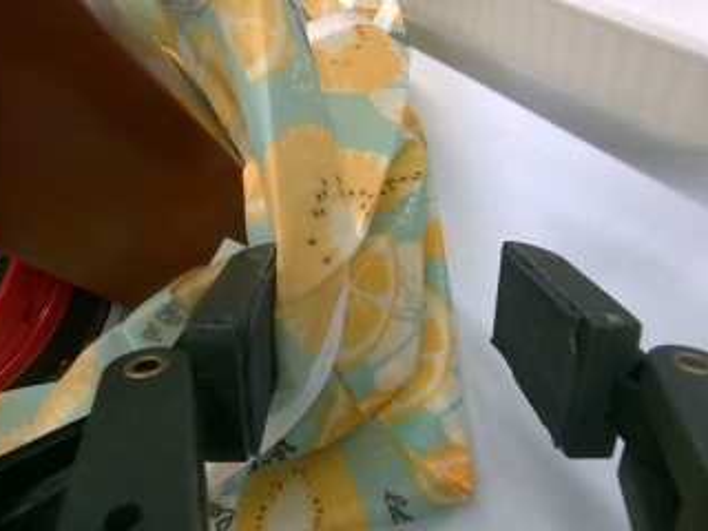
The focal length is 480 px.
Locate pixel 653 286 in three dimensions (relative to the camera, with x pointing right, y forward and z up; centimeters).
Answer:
(8.3, 13.0, -0.6)

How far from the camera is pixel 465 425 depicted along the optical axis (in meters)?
0.126

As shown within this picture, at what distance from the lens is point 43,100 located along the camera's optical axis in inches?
3.15

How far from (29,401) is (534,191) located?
0.504ft

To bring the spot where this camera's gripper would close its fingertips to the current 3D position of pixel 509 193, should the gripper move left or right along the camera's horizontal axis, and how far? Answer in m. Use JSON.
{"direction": "right", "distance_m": 0.040}

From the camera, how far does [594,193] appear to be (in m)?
0.147

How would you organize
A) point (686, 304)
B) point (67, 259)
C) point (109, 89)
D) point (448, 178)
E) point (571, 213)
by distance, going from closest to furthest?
point (109, 89) → point (67, 259) → point (686, 304) → point (571, 213) → point (448, 178)

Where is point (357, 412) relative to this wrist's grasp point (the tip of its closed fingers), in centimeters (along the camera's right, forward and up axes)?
(-1.0, 0.8, -3.0)

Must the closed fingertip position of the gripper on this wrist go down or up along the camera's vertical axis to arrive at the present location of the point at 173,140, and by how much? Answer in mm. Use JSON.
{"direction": "up", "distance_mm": 32}

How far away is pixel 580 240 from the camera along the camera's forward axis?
142 mm

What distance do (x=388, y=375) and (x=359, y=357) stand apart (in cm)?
1.1

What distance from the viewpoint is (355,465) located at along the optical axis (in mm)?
126

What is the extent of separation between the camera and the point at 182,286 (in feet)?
0.322

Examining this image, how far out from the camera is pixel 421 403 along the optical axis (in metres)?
0.124

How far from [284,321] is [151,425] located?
3.3 centimetres

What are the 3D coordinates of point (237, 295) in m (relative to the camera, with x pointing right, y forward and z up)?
(-0.019, 0.078, -0.005)

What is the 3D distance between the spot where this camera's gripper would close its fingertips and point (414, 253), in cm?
2.1

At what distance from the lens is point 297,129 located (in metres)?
0.087

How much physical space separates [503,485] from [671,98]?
0.115 m

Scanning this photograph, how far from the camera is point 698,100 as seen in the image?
4.91 inches

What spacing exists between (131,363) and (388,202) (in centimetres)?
8.3

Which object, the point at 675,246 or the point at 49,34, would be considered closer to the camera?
the point at 49,34

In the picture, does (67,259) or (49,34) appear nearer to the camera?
(49,34)

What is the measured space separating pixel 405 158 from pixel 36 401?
0.116 meters

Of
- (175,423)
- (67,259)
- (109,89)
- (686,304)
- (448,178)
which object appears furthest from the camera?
(448,178)

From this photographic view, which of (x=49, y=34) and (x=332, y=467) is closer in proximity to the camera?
(x=49, y=34)

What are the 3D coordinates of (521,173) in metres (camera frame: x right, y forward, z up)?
(0.056, 0.159, 0.031)
